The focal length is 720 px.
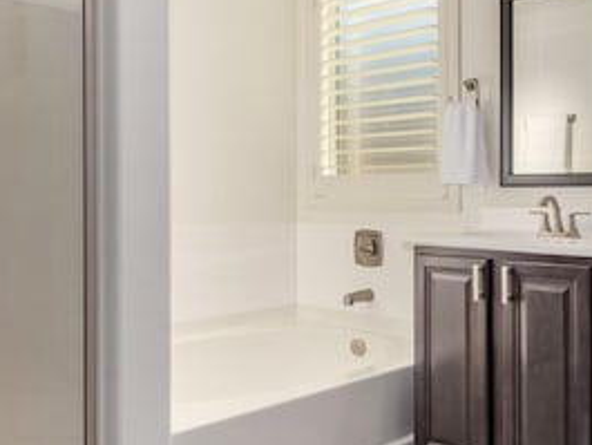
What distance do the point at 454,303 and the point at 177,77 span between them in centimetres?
164

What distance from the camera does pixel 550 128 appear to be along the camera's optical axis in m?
2.72

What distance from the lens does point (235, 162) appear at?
353 cm

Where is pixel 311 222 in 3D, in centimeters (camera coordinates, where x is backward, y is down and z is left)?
(-370, 0, -9)

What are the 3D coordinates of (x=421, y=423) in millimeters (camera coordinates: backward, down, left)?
(-2660, 740, -469)

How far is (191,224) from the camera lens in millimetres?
3371

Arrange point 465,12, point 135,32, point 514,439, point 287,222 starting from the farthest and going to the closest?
point 287,222 > point 465,12 > point 514,439 > point 135,32

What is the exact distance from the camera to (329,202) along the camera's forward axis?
3.62 metres

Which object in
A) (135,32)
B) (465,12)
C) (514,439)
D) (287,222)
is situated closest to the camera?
(135,32)

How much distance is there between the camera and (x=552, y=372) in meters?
2.24

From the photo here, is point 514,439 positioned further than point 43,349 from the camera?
Yes

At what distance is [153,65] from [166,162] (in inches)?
10.2

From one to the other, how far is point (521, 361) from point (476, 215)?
0.83 meters

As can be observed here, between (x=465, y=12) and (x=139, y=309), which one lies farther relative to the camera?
(x=465, y=12)

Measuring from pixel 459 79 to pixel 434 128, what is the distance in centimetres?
25

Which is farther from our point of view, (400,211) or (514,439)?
(400,211)

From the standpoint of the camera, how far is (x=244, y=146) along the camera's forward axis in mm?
3560

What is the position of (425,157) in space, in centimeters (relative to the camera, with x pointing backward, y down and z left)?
(-321, -29, -59)

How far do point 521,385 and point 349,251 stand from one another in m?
1.33

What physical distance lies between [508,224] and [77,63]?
175 cm

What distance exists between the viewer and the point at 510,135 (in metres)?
2.85

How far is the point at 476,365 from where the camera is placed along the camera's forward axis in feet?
8.06

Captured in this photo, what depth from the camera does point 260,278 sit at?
3612 mm
